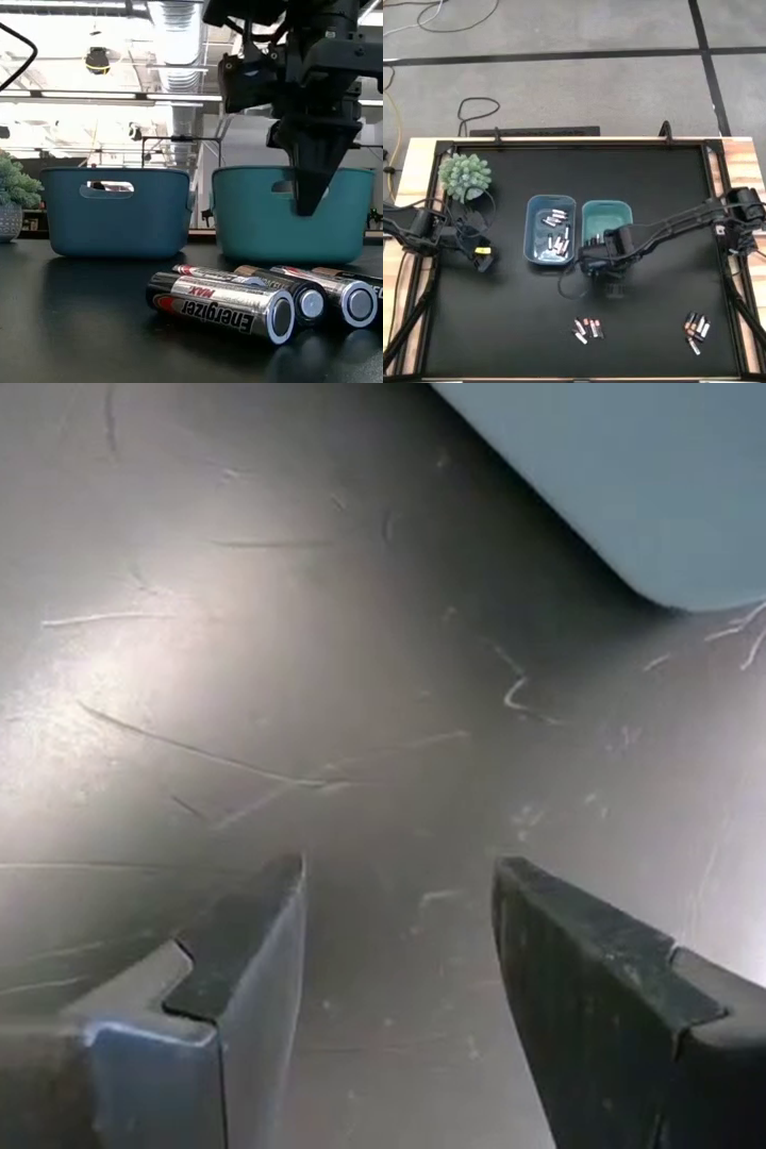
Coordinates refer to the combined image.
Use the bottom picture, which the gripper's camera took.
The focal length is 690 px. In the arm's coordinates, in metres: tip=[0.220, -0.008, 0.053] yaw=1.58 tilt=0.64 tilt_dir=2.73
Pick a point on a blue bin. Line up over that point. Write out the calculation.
Blue bin: pixel (756, 490)
Spot straight below the gripper: (318, 903)
Gap right in the image ≈ 0.067 m
Gap up in the image ≈ 0.074 m
Image right, in the arm's axes = (cos(yaw), sin(yaw)) = (cos(1.58), sin(1.58)) = (-0.009, 1.000)
Image up, in the arm's axes = (-sin(yaw), cos(yaw)) = (-1.000, -0.009)
Move = gap right · image right + gap up · image up = 0.067 · (-0.009, 1.000) + 0.074 · (-1.000, -0.009) = (-0.075, 0.066) m
New position = tip + move = (0.220, -0.008) + (-0.075, 0.066) = (0.145, 0.058) m
Length of the move = √((-0.075)² + 0.066²) = 0.100 m
Lined up before moving (within 0.02 m)? 0.100 ≥ 0.02, so no
